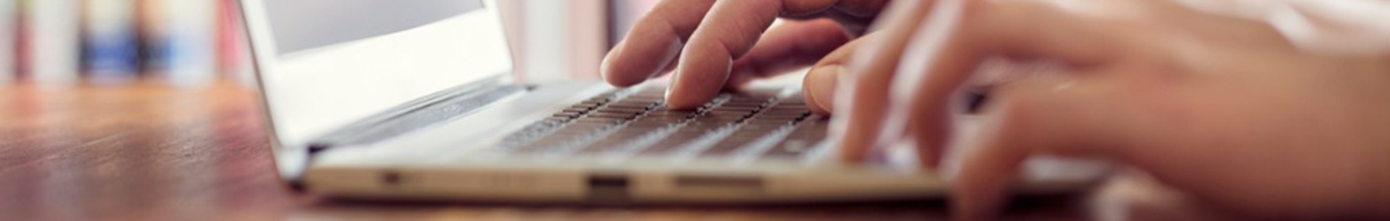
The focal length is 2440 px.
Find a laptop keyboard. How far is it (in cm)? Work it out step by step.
Location: (675, 126)
Opposite edges: (505, 138), (827, 124)
Span in the image = sqrt((827 - 505)^2 + (138 - 124)^2) = 322 px
Actual span: about 9.8 cm
Distance from the camera = focal length * actual span / span in the image = 2440 * 9.8 / 322 = 74.3 cm
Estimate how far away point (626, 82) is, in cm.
89.6
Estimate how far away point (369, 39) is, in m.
0.83
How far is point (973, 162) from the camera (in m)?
0.61
